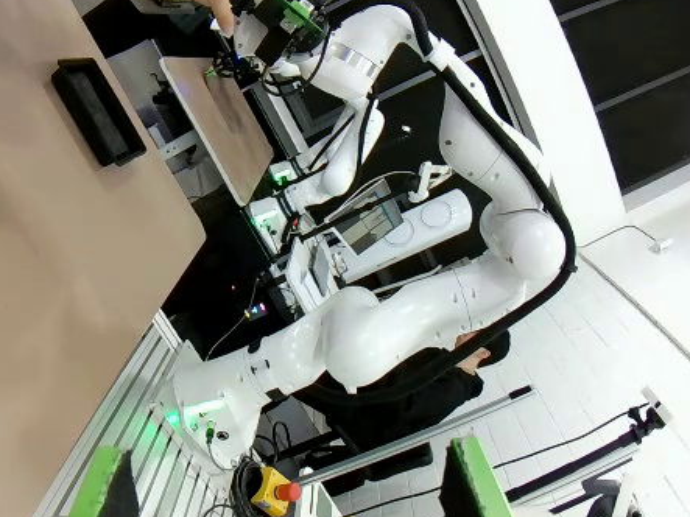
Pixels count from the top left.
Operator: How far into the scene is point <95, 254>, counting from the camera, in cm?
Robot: 66.3
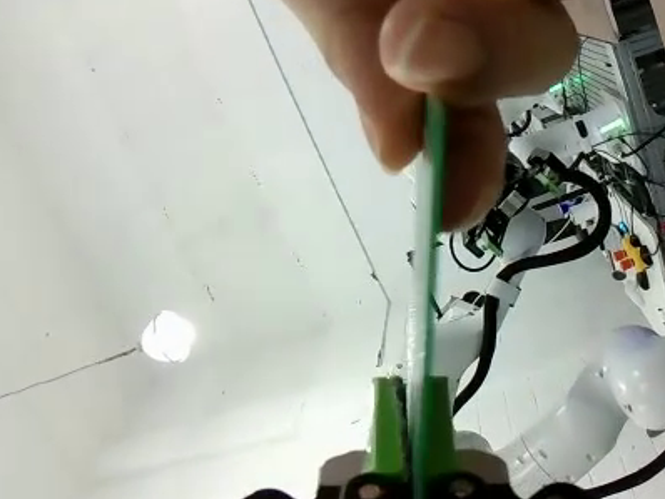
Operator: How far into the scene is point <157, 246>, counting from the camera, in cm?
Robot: 571.9
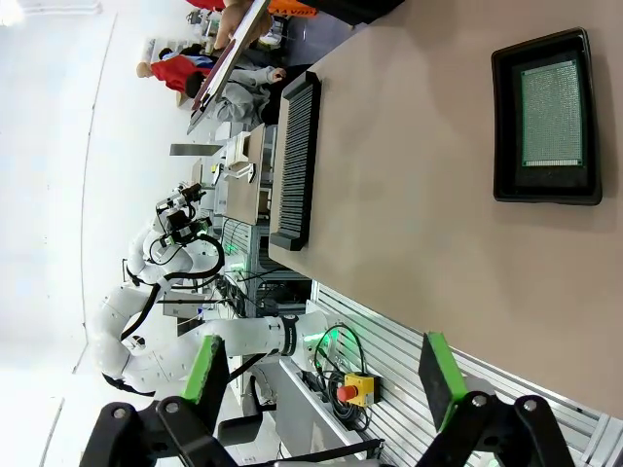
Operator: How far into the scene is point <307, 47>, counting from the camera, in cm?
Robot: 312.0
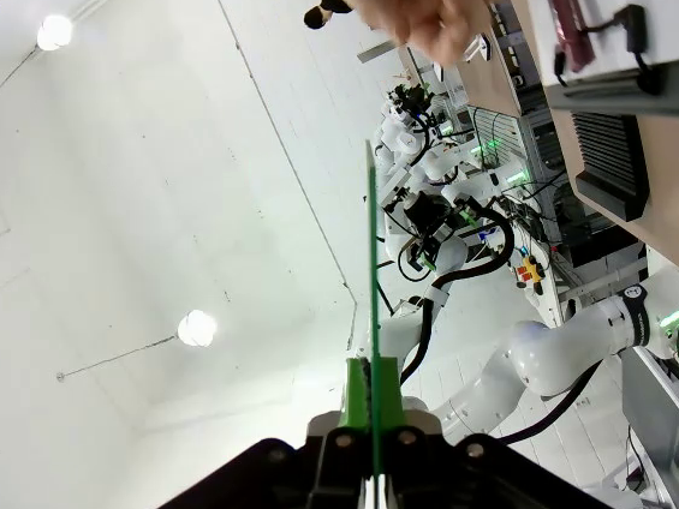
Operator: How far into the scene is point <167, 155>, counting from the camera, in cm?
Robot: 502.6
